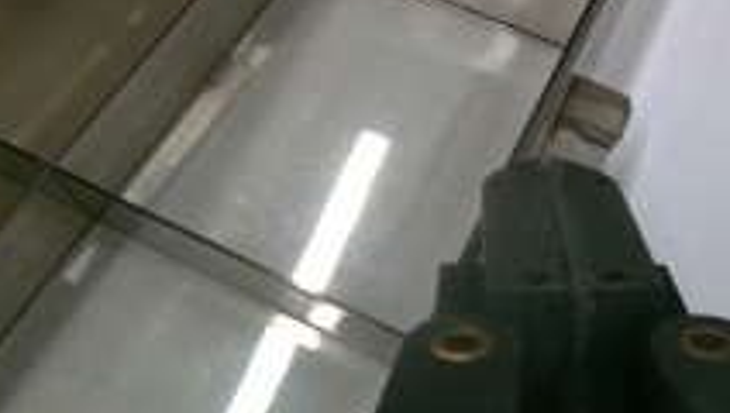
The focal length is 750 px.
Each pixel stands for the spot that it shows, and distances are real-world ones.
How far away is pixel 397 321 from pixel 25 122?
3.17 inches

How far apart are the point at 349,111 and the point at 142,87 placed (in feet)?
0.133

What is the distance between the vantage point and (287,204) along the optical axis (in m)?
0.137

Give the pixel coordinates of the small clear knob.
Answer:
(597, 111)

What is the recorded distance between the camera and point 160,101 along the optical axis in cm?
14.9

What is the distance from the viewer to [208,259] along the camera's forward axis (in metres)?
0.133

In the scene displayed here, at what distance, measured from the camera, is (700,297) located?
121 mm

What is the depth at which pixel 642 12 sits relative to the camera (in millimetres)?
149

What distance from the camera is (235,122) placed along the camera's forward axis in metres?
0.146

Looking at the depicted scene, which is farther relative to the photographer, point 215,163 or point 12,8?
point 12,8

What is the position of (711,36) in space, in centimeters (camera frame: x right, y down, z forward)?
(7.1, -3.5, 14.5)

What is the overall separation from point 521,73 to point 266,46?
0.051m

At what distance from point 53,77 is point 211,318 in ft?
0.200

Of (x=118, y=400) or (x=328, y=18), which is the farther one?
(x=328, y=18)

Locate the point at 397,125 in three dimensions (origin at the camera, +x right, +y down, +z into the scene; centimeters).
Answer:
(0.7, -1.5, 14.2)

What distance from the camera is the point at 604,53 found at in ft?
0.477

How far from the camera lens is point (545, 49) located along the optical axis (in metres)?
0.147
